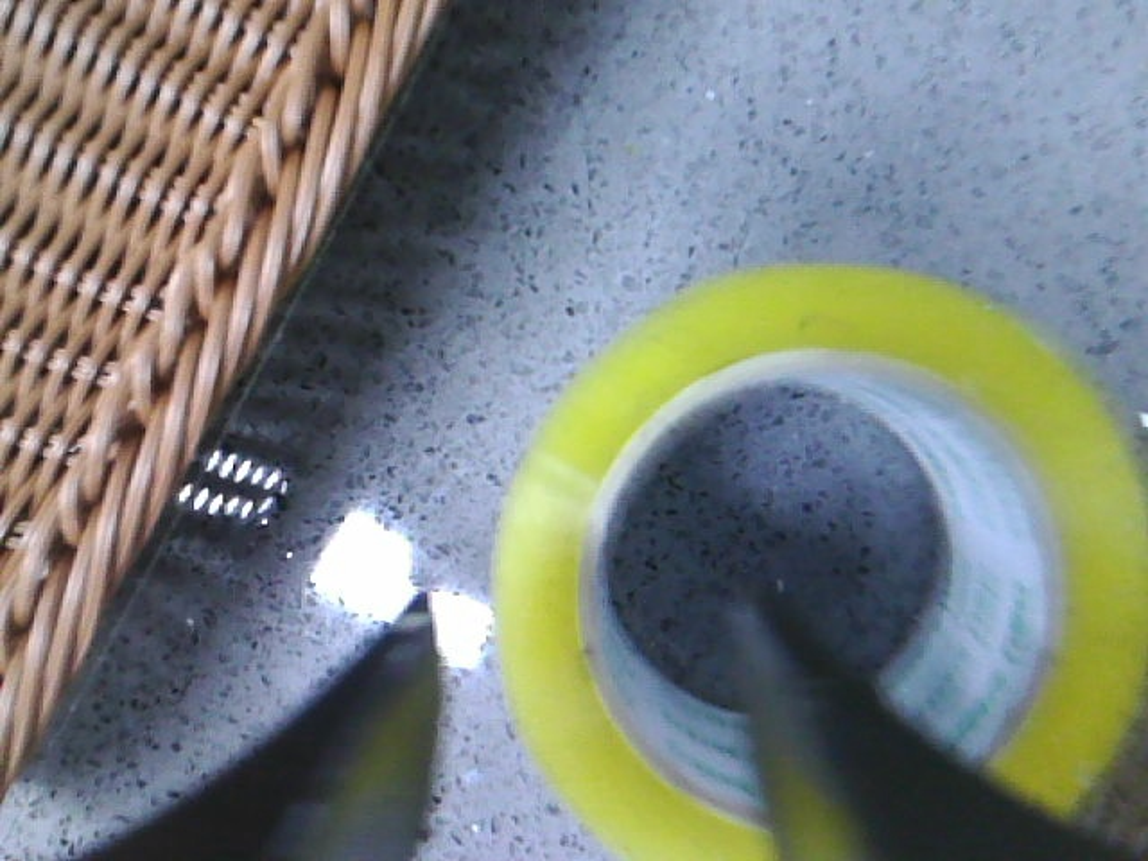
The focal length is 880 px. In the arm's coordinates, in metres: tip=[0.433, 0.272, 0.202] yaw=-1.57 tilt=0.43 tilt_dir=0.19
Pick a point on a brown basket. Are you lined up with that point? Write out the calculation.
Brown basket: pixel (185, 142)
Spot straight below the gripper: (598, 614)
Offset right in the picture ≈ -0.085 m
Offset up in the picture ≈ 0.094 m
Picture right, in the arm's axes = (cos(yaw), sin(yaw)) = (cos(-1.57), sin(-1.57)) = (0.001, -1.000)
Picture up, in the arm's axes = (-sin(yaw), cos(yaw)) = (1.000, 0.001)
Move = offset right × picture right + offset up × picture up = -0.085 × (0.001, -1.000) + 0.094 × (1.000, 0.001) = (0.094, 0.085) m
New position = tip + move = (0.433, 0.272) + (0.094, 0.085) = (0.527, 0.357) m
Distance to move = √(0.094² + 0.085²) = 0.127 m
Lined up (within 0.02 m)? 0.127 ≥ 0.02, so no
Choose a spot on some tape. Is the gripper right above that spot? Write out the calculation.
Tape: pixel (890, 339)
Spot straight below the gripper: (598, 614)
Offset right in the picture ≈ 0.049 m
Offset up in the picture ≈ 0.044 m
Picture right, in the arm's axes = (cos(yaw), sin(yaw)) = (cos(-1.57), sin(-1.57)) = (0.001, -1.000)
Picture up, in the arm's axes = (-sin(yaw), cos(yaw)) = (1.000, 0.001)
Move = offset right × picture right + offset up × picture up = 0.049 × (0.001, -1.000) + 0.044 × (1.000, 0.001) = (0.044, -0.049) m
New position = tip + move = (0.433, 0.272) + (0.044, -0.049) = (0.477, 0.223) m
Distance to move = √(0.044² + (-0.049)²) = 0.066 m
Lined up (within 0.02 m)? 0.066 ≥ 0.02, so no
